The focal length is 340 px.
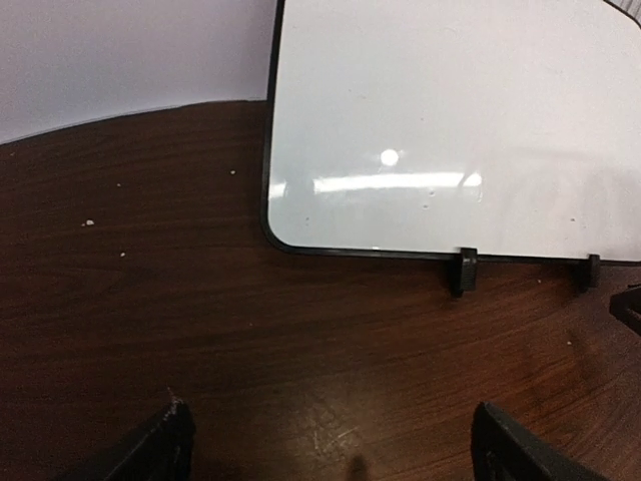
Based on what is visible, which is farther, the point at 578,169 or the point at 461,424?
the point at 578,169

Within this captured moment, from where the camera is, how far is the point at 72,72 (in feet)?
0.948

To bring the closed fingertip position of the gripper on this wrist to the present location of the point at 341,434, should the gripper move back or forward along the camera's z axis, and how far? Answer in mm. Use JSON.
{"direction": "forward", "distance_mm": 85}

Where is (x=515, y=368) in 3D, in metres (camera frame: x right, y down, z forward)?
(0.139, 0.087, 0.214)

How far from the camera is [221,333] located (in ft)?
0.677

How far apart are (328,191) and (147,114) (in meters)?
0.279

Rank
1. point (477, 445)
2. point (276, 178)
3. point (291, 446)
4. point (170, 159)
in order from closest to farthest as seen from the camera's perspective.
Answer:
point (477, 445) → point (291, 446) → point (276, 178) → point (170, 159)

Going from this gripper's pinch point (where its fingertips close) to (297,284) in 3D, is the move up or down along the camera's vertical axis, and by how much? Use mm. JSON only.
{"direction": "up", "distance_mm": 30}

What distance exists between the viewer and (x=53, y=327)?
18.4 centimetres

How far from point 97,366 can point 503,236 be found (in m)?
0.306

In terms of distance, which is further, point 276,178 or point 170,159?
point 170,159

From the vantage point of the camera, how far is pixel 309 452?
17.0 centimetres

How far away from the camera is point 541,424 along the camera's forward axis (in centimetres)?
18.9

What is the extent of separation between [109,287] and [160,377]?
0.269 ft

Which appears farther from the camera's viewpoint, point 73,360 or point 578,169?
point 578,169

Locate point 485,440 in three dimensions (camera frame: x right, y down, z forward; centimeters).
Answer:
(4.6, 5.6, 8.2)

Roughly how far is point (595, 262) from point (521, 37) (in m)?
0.211

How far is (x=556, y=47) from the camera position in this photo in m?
0.216

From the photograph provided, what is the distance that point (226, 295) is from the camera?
223 mm

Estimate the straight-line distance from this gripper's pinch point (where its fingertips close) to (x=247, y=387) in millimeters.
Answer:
111

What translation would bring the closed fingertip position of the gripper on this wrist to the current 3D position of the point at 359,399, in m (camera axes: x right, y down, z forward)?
(0.017, 0.038, 0.100)

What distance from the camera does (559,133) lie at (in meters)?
0.230

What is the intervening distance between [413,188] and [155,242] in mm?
198

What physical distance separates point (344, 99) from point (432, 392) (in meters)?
0.203

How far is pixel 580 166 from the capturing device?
23.7 cm

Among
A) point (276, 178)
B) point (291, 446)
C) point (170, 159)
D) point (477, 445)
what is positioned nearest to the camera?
point (477, 445)

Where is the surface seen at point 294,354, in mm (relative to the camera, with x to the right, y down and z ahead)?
(-21, 65, 205)
